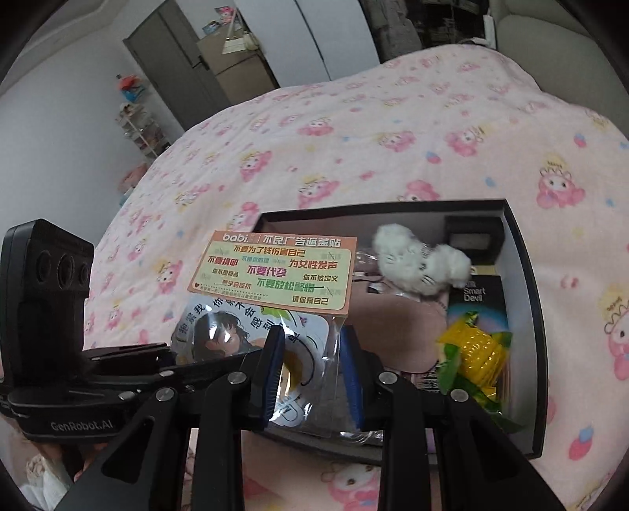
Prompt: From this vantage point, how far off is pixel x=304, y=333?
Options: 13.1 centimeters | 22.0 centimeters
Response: 13.1 centimeters

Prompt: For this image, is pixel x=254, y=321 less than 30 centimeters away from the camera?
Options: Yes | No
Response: Yes

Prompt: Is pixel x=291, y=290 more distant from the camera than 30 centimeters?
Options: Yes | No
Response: No

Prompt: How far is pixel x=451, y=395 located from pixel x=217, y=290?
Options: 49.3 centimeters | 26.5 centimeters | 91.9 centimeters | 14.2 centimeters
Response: 14.2 centimeters

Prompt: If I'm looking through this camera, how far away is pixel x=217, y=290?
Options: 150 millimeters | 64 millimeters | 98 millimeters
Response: 150 millimeters

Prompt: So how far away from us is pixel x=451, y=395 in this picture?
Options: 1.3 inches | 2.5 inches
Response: 2.5 inches

